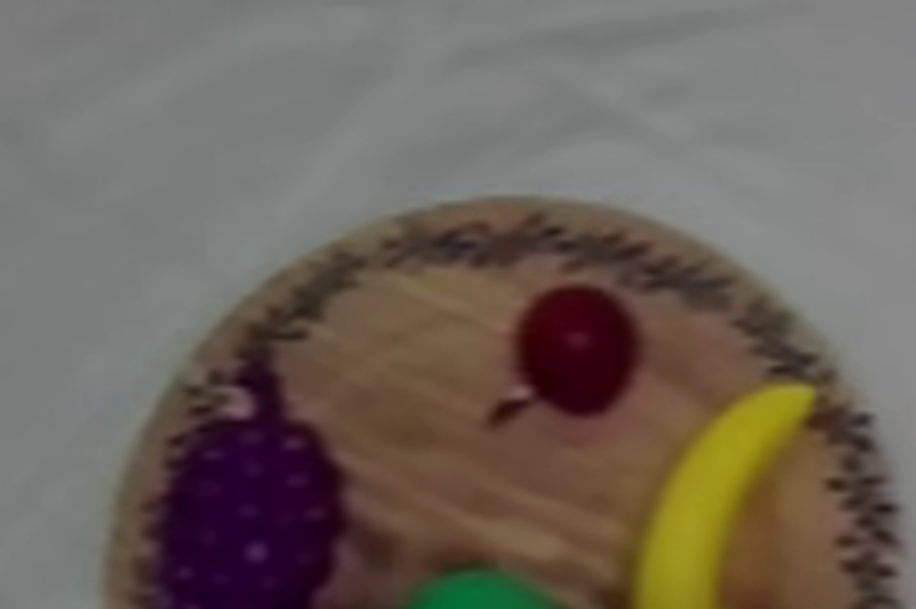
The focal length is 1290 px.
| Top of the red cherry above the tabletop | 0.041 metres |
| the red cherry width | 0.046 metres |
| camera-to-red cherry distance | 0.474 metres |
